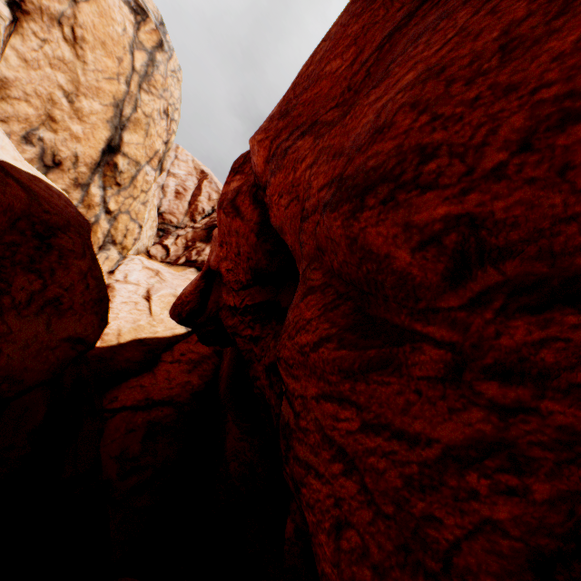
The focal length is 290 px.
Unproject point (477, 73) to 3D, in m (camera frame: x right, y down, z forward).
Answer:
(1.33, -1.54, 2.07)

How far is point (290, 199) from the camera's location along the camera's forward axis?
400cm

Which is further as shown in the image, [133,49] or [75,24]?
[133,49]

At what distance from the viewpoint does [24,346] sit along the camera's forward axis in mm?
4535

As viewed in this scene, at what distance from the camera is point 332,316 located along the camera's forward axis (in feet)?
10.5

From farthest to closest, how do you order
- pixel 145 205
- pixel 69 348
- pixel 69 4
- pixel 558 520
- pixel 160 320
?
pixel 145 205 → pixel 160 320 → pixel 69 4 → pixel 69 348 → pixel 558 520

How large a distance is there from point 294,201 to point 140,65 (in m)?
20.5

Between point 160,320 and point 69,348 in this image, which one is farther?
point 160,320

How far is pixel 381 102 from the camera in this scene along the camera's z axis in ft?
8.53

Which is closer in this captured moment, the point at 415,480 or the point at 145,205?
the point at 415,480

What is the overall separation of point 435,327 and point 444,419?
723 millimetres

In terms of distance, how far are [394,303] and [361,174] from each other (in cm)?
115

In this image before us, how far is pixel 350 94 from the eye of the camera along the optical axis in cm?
364

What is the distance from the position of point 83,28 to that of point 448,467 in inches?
832

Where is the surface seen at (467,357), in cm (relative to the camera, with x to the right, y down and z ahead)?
(127, 48, 208)

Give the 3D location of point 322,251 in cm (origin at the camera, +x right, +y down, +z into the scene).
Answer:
(37, -45, 338)

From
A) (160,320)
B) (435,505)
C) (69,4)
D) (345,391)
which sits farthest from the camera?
(160,320)

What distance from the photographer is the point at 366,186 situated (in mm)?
2459

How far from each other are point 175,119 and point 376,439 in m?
28.2

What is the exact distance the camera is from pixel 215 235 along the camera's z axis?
416 inches

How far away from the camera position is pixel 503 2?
2.20m

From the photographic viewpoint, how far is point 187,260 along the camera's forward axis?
2506 cm

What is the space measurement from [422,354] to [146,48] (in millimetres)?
23521
